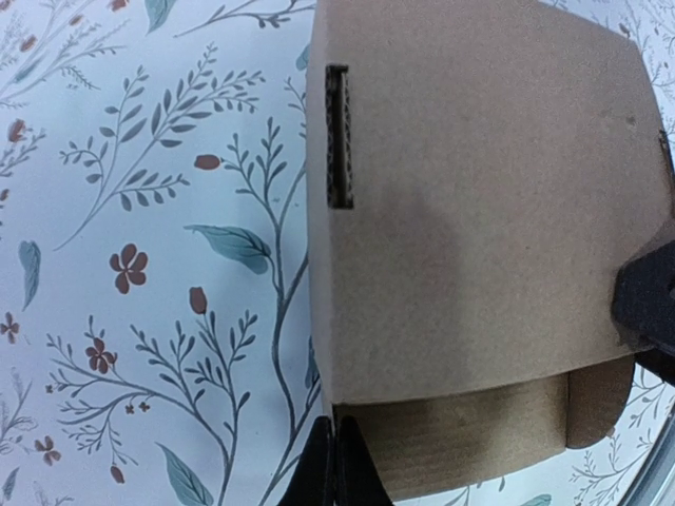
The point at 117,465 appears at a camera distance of 10.6 cm.
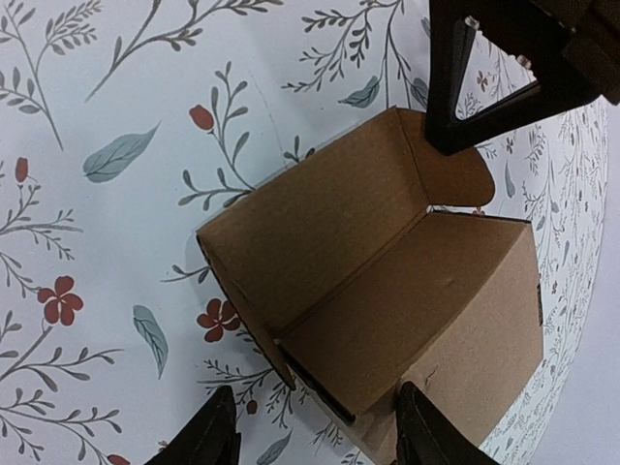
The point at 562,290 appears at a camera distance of 31.1 cm.
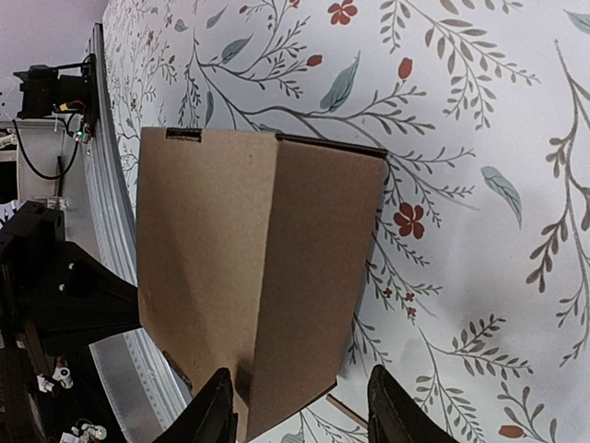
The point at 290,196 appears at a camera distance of 8.0 cm.
